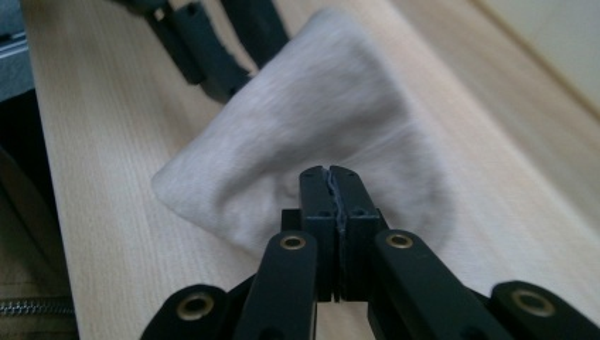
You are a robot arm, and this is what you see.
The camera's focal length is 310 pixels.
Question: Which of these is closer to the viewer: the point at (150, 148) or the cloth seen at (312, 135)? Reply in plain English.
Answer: Pretty sure it's the cloth seen at (312, 135).

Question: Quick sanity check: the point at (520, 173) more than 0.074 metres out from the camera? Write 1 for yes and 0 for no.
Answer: 1

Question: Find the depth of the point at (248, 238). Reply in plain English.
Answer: Close to 0.094 metres.

